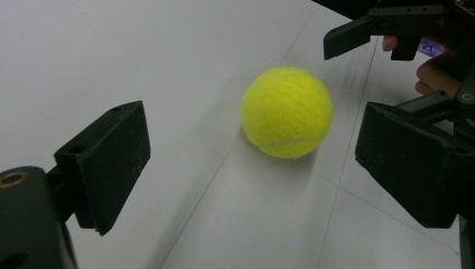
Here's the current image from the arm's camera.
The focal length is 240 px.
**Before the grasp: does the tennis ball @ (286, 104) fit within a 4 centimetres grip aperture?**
no

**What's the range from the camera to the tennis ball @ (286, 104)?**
approximately 153 millimetres

